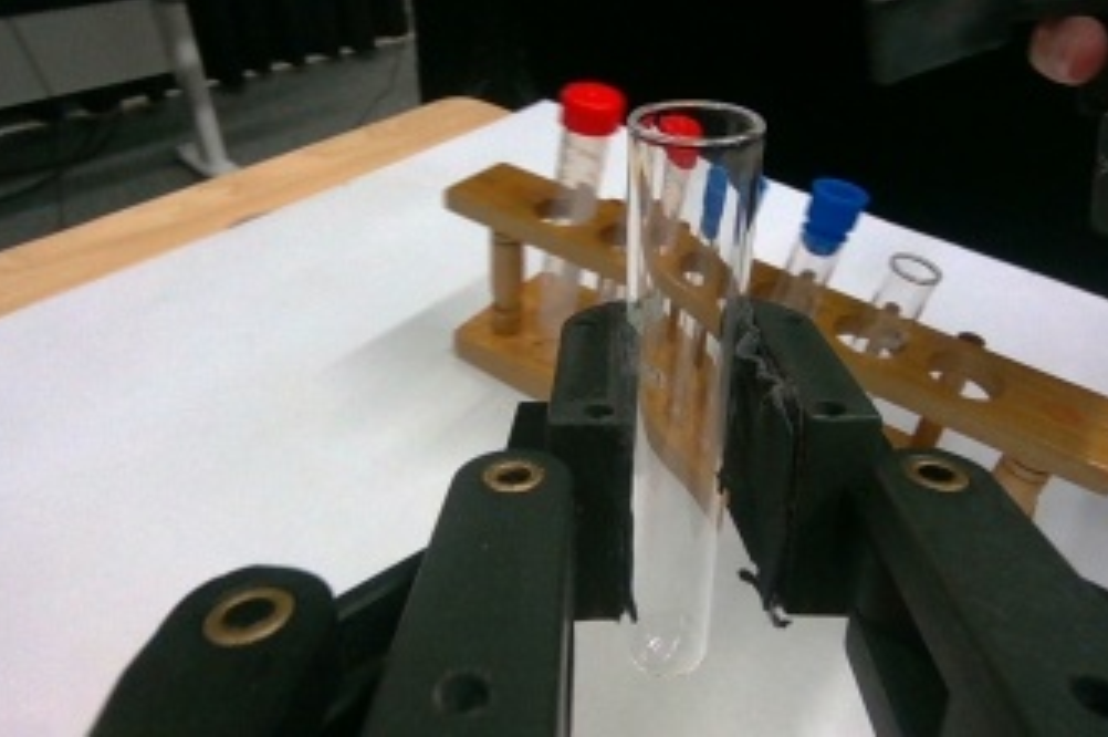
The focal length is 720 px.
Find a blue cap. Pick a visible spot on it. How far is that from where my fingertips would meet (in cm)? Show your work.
Where the fingertips would meet: pixel (675, 388), depth ≈ 11.4 cm
Blue cap: pixel (840, 197), depth ≈ 21.7 cm
Forward = object depth - fingertip depth = 21.7 - 11.4 = 10.3 cm
Right of the fingertips ≈ 5.9 cm
Down from the fingertips ≈ -5.1 cm
Straight-line distance = √(forward² + right² + down²) = √(10.3² + 5.9² + (-5.1)²) = 12.9 cm
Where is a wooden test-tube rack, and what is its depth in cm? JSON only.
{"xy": [1056, 429], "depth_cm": 20.1}
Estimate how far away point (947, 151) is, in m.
0.89
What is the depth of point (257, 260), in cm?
38.0
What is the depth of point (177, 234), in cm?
43.0
